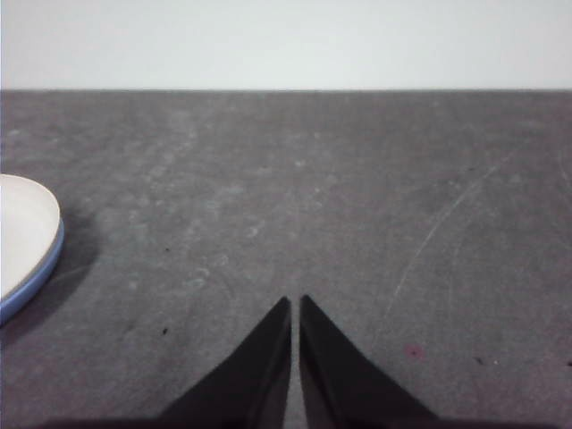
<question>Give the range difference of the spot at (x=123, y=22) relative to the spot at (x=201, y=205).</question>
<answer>26.5 cm</answer>
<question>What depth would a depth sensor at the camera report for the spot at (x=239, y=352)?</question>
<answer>8.8 cm</answer>
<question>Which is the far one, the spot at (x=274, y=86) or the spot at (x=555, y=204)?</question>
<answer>the spot at (x=274, y=86)</answer>
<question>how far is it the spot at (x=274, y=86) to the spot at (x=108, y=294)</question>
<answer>49.9 cm</answer>
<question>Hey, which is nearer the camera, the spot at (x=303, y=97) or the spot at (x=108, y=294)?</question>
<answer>the spot at (x=108, y=294)</answer>
